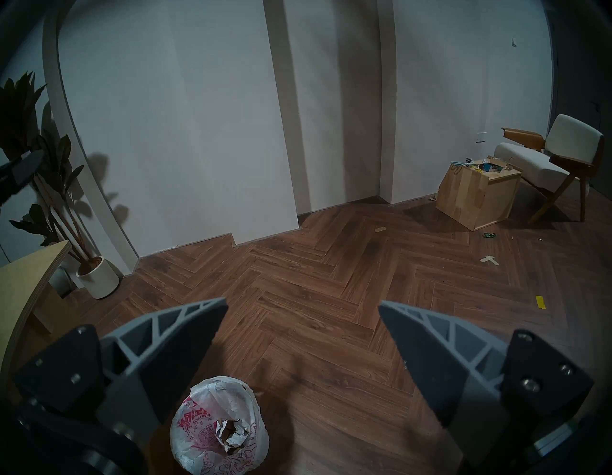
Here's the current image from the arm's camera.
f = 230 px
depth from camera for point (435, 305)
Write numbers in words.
one hundred five centimetres
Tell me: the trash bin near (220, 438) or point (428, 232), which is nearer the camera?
the trash bin near (220, 438)
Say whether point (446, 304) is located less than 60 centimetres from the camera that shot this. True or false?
false
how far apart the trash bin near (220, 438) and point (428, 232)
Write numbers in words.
one hundred fifty-six centimetres
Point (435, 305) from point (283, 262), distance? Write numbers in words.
eighty-seven centimetres
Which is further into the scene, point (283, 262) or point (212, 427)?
point (283, 262)
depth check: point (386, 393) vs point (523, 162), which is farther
point (523, 162)
